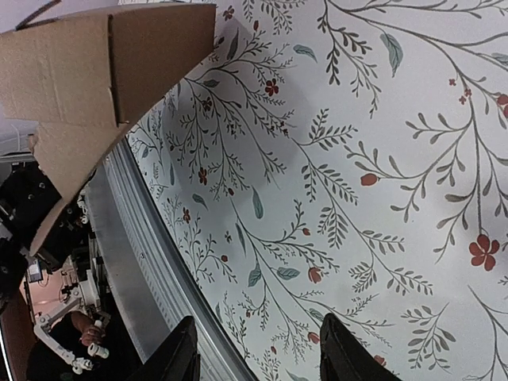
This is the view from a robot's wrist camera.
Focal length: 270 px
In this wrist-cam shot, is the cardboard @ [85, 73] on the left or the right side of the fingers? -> Left
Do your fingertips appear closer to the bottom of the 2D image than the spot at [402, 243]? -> Yes
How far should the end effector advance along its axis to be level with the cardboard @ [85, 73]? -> 4.5 cm
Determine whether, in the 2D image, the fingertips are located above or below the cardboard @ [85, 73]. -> Below
